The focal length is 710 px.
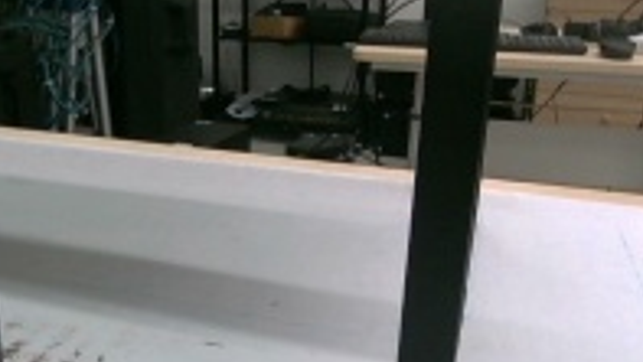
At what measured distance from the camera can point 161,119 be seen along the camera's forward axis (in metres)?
2.508

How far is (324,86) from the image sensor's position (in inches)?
133.62

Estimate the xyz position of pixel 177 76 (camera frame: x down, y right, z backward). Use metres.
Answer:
(-0.379, -0.524, -2.551)

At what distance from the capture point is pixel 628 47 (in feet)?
4.281

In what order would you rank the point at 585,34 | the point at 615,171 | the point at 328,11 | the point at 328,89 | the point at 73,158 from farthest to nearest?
1. the point at 328,89
2. the point at 328,11
3. the point at 615,171
4. the point at 585,34
5. the point at 73,158

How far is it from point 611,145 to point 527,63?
0.559 meters

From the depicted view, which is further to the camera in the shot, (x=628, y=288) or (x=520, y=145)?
(x=520, y=145)

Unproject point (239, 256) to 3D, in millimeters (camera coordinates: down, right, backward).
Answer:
(36, -39, -335)

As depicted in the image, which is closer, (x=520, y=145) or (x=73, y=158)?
(x=73, y=158)

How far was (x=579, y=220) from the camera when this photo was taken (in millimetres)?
399

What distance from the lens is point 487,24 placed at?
16.3cm

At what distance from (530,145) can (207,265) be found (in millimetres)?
1541

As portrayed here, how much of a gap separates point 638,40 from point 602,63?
15.3 cm

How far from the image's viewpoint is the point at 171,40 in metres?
2.488

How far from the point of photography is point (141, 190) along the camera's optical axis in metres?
0.418

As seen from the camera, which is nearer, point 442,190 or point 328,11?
point 442,190

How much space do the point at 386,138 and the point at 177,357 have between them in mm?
2454

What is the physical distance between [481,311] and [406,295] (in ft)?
0.378

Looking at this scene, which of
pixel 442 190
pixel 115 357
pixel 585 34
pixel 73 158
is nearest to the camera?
pixel 442 190

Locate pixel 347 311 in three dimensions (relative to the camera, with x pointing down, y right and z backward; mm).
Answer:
(52, 10, -286)

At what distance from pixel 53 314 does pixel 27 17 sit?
7.406ft

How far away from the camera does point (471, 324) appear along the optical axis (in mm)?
281

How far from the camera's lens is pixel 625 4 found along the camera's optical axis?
7.443ft
